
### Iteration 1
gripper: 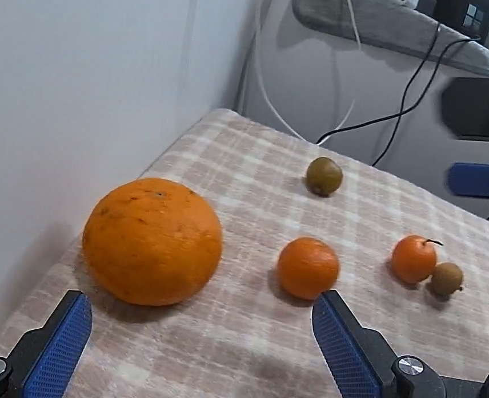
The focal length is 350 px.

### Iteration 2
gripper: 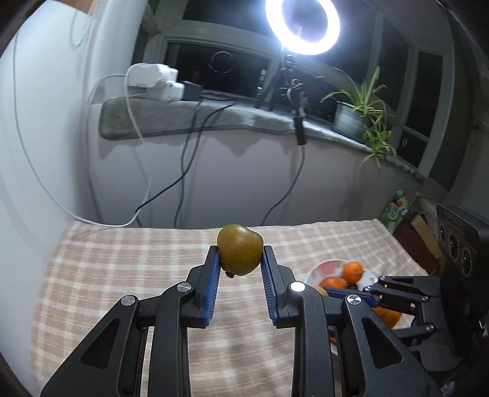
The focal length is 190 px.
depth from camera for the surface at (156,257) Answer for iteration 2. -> 0.251m
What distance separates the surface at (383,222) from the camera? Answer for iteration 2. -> 0.768m
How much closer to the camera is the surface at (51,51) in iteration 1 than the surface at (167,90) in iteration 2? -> 0.178m
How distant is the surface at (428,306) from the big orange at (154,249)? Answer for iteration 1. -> 0.207m
